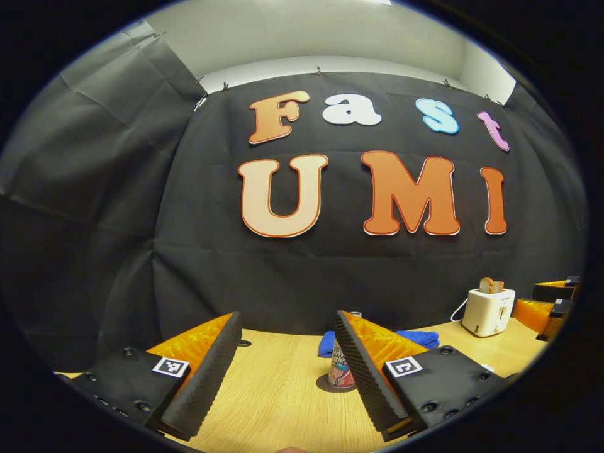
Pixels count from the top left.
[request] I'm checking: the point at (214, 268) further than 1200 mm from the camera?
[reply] Nope.
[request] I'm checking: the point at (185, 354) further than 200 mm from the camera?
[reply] Nope.
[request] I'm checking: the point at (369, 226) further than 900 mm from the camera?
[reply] Nope.
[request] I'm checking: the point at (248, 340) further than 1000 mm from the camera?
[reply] Nope.
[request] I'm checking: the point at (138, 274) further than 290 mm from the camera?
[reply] Yep.
